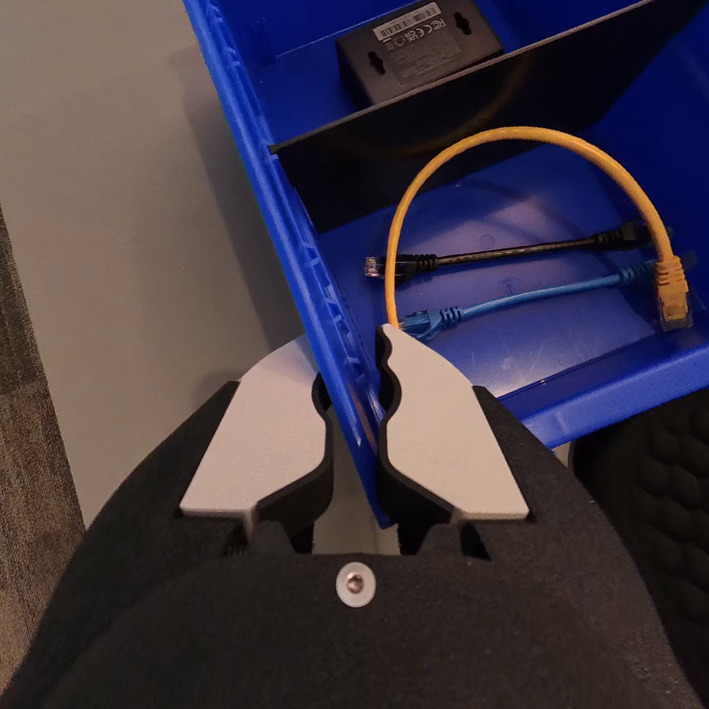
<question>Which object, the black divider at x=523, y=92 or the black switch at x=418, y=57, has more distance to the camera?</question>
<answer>the black switch</answer>
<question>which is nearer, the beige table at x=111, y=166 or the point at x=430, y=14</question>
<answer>the point at x=430, y=14</answer>
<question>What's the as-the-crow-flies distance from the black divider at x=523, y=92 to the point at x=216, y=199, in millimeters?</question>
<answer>179 millimeters</answer>
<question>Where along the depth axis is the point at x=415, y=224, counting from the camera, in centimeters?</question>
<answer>20.1 centimeters</answer>
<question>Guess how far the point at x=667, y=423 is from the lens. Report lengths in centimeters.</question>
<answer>16.3 centimeters</answer>
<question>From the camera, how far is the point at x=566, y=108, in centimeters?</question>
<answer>17.4 centimeters</answer>
